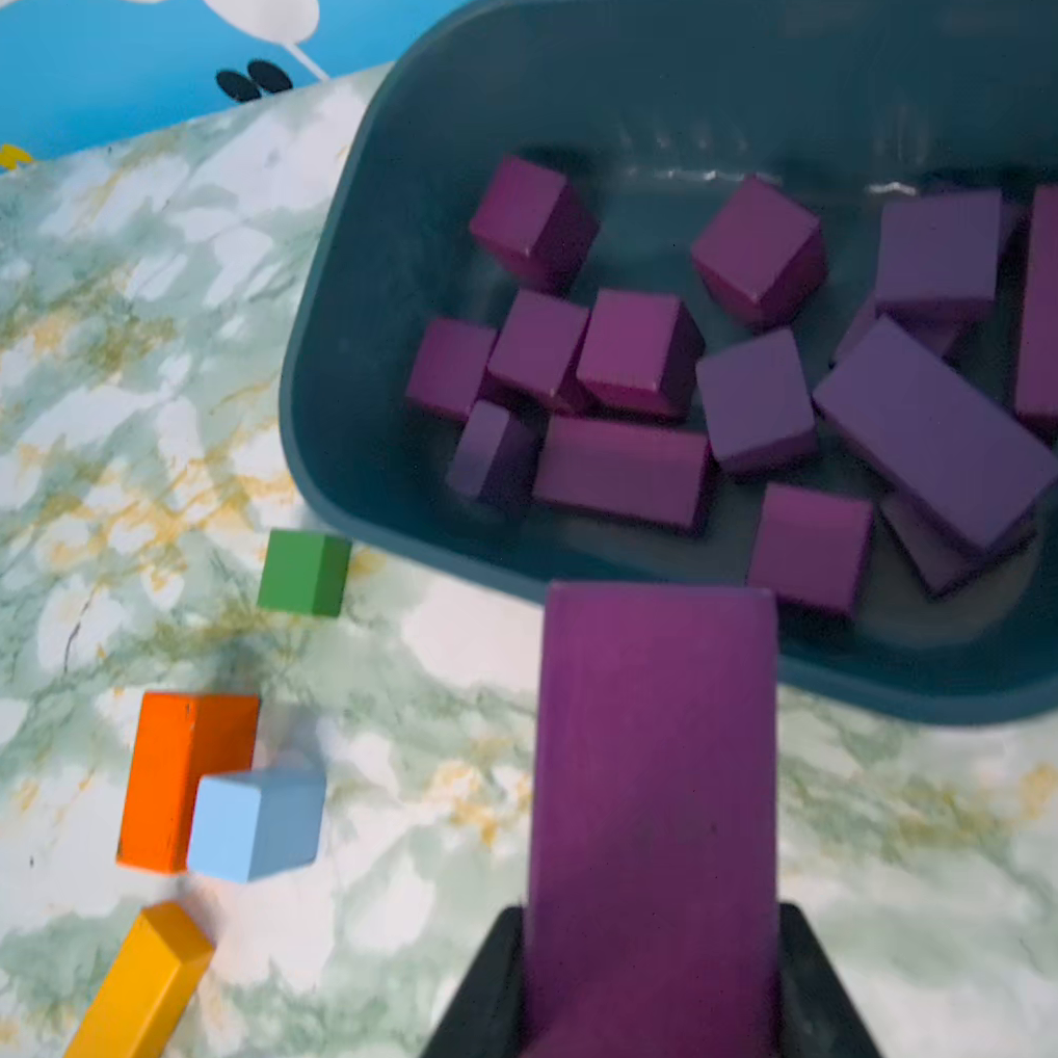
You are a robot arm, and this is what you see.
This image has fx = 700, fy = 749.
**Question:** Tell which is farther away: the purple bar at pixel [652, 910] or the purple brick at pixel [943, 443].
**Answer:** the purple brick

